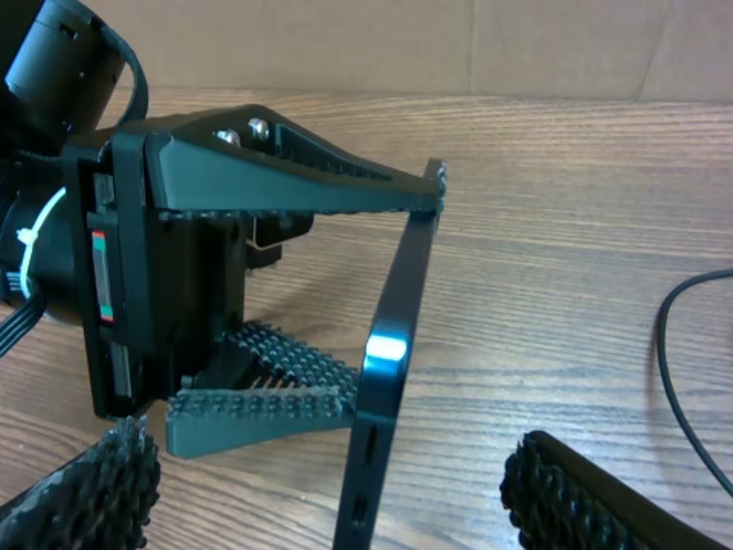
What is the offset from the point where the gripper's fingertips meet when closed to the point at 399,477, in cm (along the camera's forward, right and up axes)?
(22.6, 2.5, -9.6)

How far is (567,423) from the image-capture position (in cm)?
32.1

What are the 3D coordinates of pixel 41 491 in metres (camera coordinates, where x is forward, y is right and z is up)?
(0.065, -0.044, -0.030)

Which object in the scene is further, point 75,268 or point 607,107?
point 607,107

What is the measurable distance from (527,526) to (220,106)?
53.6 cm

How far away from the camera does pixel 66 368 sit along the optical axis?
1.317 feet

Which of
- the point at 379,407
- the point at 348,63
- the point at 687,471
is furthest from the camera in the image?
the point at 348,63

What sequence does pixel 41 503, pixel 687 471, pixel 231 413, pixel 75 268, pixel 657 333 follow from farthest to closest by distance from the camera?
pixel 657 333
pixel 687 471
pixel 231 413
pixel 75 268
pixel 41 503

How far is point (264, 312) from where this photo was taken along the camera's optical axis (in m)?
0.398

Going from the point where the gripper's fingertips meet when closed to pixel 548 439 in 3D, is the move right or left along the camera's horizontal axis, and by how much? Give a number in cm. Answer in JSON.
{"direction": "right", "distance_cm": 3.7}

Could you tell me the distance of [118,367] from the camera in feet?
0.542

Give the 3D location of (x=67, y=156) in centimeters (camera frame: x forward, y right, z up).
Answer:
(13.3, -8.3, 3.3)

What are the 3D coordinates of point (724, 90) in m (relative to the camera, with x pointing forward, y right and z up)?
(0.422, 0.297, 0.153)

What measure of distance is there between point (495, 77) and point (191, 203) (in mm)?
402

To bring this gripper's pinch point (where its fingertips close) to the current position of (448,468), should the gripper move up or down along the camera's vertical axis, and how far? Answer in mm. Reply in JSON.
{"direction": "down", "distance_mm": 89}

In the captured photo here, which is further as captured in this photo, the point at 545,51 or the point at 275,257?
the point at 545,51

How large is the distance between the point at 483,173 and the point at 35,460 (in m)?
0.427

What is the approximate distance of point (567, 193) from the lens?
40.7cm

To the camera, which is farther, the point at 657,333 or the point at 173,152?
the point at 657,333

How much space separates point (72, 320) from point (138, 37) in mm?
457

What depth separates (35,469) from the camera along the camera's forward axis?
36.1 centimetres

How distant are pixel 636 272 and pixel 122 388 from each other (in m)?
0.343

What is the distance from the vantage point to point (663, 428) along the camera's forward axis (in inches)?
12.26

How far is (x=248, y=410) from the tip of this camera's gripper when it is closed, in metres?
0.086

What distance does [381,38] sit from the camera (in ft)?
1.479

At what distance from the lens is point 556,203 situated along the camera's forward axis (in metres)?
0.404

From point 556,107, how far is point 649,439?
0.291 meters
